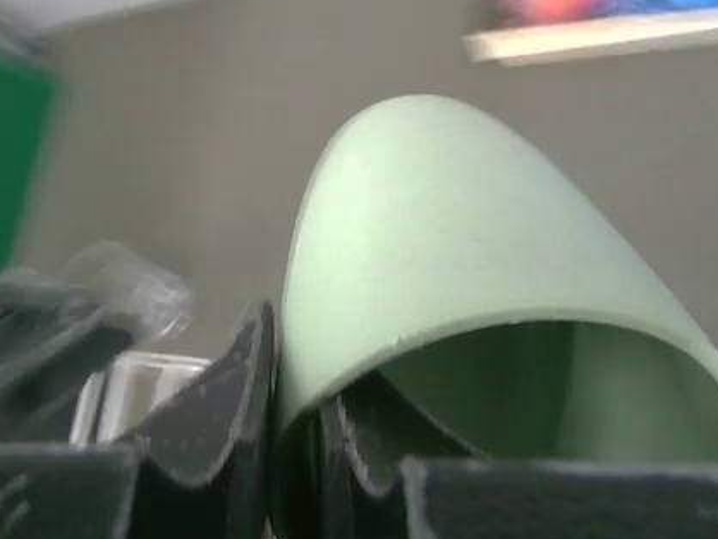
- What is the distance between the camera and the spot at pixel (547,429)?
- 15.1 cm from the camera.
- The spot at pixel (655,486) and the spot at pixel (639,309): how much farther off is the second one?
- That's about 5.9 cm.
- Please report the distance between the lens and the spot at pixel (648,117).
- Approximately 50.6 cm.
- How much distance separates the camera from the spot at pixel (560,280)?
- Depth: 9.5 cm.
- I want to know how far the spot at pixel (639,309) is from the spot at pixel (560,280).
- My estimate is 1.1 cm.
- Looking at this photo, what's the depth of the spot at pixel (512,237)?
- The depth is 10.4 cm.
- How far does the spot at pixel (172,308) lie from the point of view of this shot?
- 63.2 cm or so.
